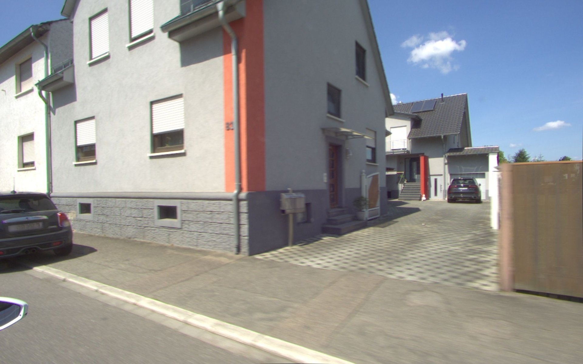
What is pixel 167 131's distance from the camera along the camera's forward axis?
737 centimetres

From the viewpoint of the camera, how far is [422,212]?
1388cm

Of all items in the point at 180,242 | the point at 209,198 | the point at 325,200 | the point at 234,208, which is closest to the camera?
the point at 234,208

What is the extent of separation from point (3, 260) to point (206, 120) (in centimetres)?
520

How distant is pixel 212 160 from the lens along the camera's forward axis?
658cm

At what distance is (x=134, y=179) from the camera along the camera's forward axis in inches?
318

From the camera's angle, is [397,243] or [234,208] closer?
[234,208]

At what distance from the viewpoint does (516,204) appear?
12.6ft

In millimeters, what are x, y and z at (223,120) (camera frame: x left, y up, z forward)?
(1466, 1383, 6383)

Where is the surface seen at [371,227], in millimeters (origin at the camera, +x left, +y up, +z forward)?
(-2596, -1244, 9665)

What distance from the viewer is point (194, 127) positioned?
6845 millimetres

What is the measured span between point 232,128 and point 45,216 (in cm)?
421

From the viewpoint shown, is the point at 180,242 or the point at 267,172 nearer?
the point at 267,172

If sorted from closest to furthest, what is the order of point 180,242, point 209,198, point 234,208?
point 234,208 < point 209,198 < point 180,242

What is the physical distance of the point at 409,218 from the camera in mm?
11816

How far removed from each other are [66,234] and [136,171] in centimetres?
225

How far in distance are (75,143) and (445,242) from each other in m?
11.5

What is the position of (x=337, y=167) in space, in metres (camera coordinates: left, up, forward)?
(-1.48, 0.64, 9.77)

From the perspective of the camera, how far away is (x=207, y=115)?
661cm

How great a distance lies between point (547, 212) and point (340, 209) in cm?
602

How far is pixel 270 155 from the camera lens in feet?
22.0

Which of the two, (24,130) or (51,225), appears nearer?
(51,225)

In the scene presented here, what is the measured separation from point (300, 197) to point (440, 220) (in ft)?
22.1
